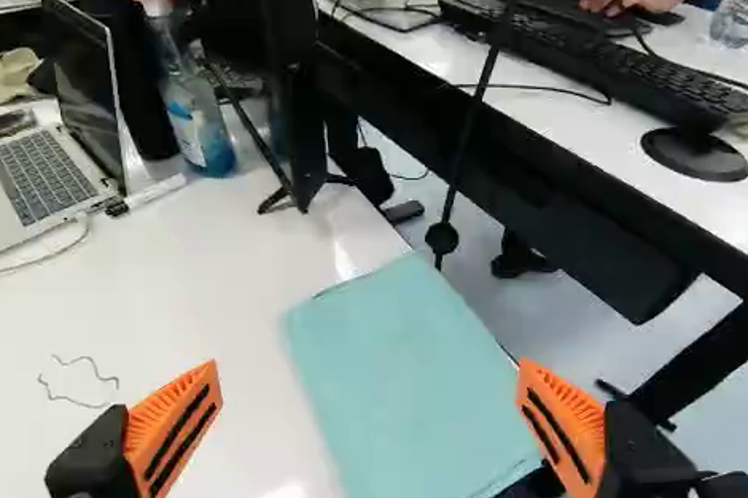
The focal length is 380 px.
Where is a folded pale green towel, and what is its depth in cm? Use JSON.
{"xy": [411, 400], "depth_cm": 34.3}
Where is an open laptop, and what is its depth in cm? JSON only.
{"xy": [27, 183], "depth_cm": 56.7}
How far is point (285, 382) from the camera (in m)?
0.368
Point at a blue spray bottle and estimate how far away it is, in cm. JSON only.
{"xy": [194, 101], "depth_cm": 52.5}
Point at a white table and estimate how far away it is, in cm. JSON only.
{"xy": [214, 317], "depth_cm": 42.0}
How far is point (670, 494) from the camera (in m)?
0.099
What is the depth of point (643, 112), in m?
0.394
